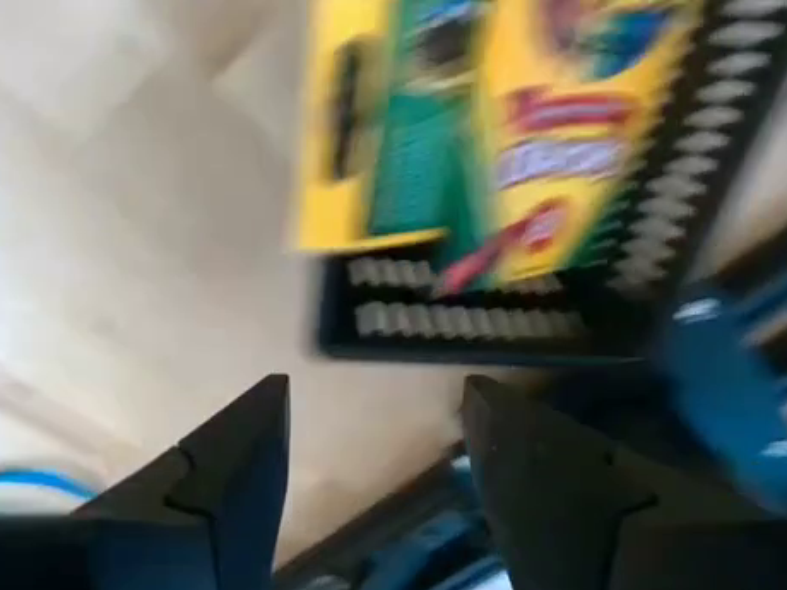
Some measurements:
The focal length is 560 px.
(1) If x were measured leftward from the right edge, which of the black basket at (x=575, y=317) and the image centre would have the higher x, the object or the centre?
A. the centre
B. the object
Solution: A
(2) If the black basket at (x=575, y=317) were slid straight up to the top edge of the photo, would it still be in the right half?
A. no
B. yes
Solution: B
